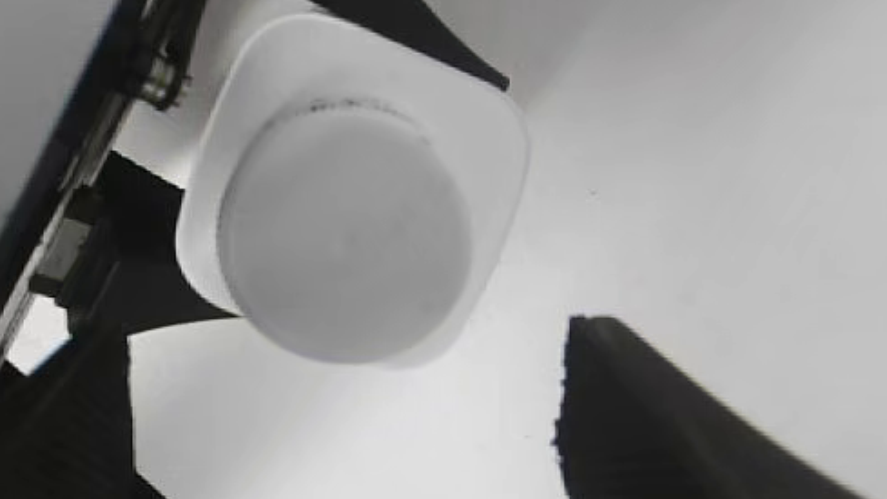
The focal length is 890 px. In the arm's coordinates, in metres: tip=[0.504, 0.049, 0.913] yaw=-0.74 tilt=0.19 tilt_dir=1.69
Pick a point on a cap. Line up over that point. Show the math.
Cap: at (343, 233)
Where the gripper would land: (366, 316)
Gap right in the picture ≈ -0.004 m
Gap up in the picture ≈ 0.013 m
Picture right, in the arm's axes = (cos(yaw), sin(yaw)) = (cos(-0.74), sin(-0.74)) = (0.738, -0.674)
Picture up, in the arm's axes = (-sin(yaw), cos(yaw)) = (0.674, 0.738)
Move = gap right * picture right + gap up * picture up = -0.004 * (0.738, -0.674) + 0.013 * (0.674, 0.738) = (0.006, 0.012) m
Goal = tip + move = (0.504, 0.049) + (0.006, 0.012) = (0.510, 0.061) m
Length of the move = sqrt(0.006^2 + 0.012^2) = 0.013 m
Lined up before moving (within 0.02 m)? 0.013 < 0.02, so yes
